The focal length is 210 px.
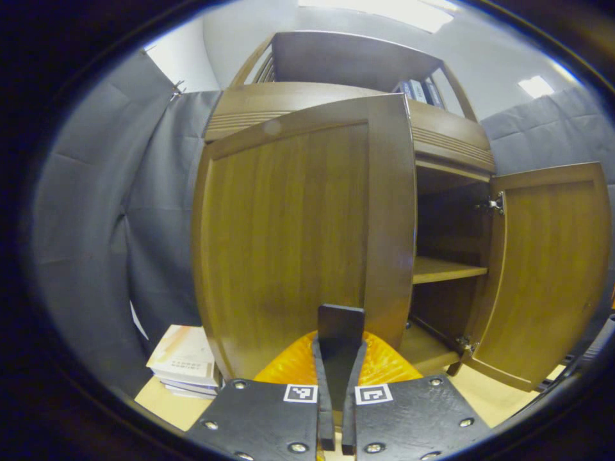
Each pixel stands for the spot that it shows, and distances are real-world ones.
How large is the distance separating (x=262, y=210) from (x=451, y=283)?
0.555 metres

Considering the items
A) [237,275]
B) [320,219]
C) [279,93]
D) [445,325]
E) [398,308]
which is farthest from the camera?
[445,325]

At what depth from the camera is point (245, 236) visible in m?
0.220

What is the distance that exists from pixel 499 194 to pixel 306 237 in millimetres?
416

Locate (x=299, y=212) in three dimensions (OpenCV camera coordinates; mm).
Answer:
(-7, -19, 186)

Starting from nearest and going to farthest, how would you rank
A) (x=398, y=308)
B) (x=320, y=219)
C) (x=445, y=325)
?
(x=398, y=308) < (x=320, y=219) < (x=445, y=325)

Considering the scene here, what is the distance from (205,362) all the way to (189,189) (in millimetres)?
751

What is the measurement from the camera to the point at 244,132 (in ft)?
0.737

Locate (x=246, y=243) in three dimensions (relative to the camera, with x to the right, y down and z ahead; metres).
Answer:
(-0.067, 0.016, 0.219)

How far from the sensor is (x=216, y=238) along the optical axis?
0.251 m

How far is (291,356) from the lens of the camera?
10.1cm

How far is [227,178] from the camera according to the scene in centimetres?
24.1

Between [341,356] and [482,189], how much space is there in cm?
48.7

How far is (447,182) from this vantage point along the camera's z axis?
408mm

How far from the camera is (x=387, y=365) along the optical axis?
0.081 m

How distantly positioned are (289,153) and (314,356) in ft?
0.644

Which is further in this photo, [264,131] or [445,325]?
[445,325]

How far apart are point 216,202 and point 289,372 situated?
23.8 cm

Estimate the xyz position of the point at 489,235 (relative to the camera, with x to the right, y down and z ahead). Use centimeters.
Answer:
(39.7, 1.1, 31.8)

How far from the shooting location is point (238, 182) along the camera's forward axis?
229 millimetres

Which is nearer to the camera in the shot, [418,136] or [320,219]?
[320,219]

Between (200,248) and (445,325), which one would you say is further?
(445,325)

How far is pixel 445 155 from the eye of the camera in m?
0.299
